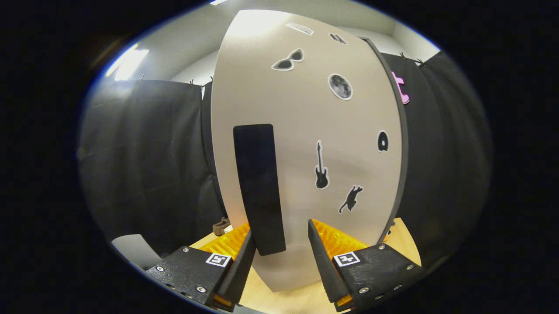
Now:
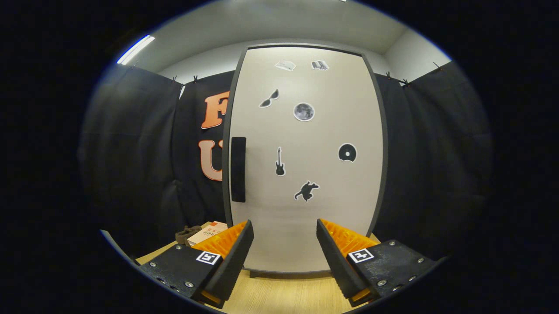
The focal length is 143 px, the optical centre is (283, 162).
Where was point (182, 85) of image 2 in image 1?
[201, 87]
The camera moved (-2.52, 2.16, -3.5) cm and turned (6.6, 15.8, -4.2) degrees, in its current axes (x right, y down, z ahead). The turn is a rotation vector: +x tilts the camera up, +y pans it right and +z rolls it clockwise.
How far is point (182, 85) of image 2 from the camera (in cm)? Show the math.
Match in image 1: (201, 87)
Lens distortion: too large to triangulate
Estimated depth ≈ 94.2 cm
